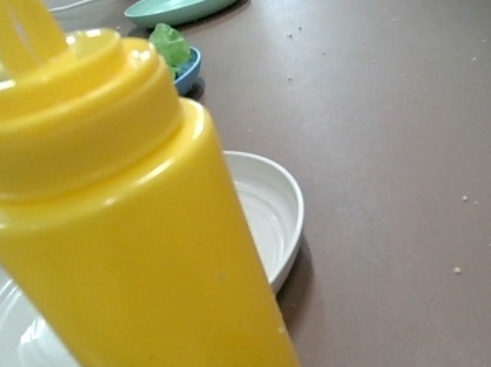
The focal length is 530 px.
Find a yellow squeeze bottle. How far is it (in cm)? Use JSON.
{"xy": [102, 199], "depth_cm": 8.2}
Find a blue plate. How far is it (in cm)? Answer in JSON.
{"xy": [189, 70], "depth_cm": 50.3}
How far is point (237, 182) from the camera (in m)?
0.33
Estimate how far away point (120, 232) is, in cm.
8.5
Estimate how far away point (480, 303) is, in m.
0.23
